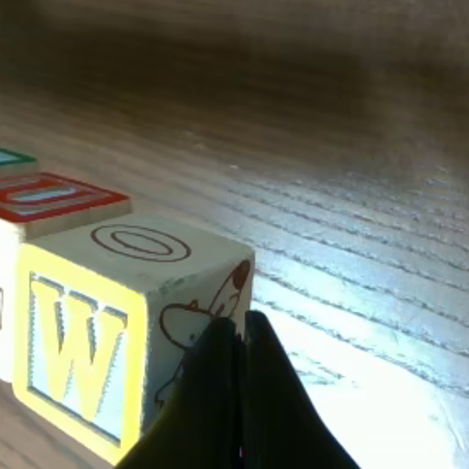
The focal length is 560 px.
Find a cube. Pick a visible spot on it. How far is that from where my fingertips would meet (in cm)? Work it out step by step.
Where the fingertips would meet: pixel (221, 361), depth ≈ 9.5 cm
Cube: pixel (130, 280), depth ≈ 8.8 cm
Ahead = object depth − fingertip depth = 8.8 − 9.5 = -0.7 cm
Right of the fingertips ≈ -1.4 cm
Down from the fingertips ≈ -1.5 cm
Straight-line distance = √(ahead² + right² + down²) = √((-0.7)² + (-1.4)² + (-1.5)²) = 2.2 cm
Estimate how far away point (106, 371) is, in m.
0.089
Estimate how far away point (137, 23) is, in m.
0.192
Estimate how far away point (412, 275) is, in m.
0.158
